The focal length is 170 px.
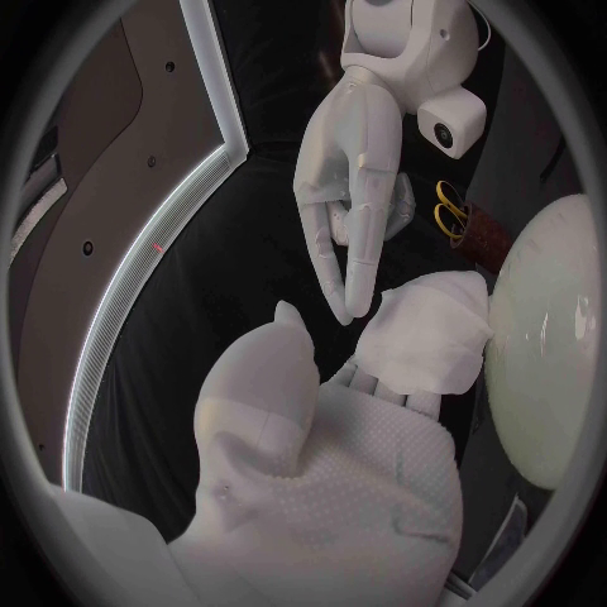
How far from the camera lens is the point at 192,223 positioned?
108.2cm

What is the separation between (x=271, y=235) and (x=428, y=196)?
0.907 m

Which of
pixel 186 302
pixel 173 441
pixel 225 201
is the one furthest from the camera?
pixel 225 201

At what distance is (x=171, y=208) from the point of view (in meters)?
0.961

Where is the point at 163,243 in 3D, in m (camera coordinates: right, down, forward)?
(-1.047, -0.368, 0.997)

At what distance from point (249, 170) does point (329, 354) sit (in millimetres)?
1291

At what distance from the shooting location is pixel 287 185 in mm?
1009

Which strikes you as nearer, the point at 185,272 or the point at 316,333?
the point at 316,333

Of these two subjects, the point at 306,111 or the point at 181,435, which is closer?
the point at 181,435

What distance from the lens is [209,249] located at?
93.1cm

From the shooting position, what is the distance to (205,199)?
115.1 centimetres

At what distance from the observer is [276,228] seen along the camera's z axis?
34.66 inches

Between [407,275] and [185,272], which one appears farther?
[185,272]

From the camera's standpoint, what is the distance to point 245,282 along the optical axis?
790mm

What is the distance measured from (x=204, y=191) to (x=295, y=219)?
864 mm

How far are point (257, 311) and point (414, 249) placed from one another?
75.4cm

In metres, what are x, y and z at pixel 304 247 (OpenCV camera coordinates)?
(-0.003, -0.218, 0.793)

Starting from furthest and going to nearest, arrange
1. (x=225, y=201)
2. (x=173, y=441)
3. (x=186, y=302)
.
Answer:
(x=225, y=201) → (x=186, y=302) → (x=173, y=441)

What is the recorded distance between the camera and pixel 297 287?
0.729 meters

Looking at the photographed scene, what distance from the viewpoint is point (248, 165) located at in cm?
123.5

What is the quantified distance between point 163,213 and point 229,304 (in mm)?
864

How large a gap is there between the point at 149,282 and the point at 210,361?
83.1 centimetres

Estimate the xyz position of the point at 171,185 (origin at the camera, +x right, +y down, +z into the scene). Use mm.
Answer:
(-960, -692, 905)
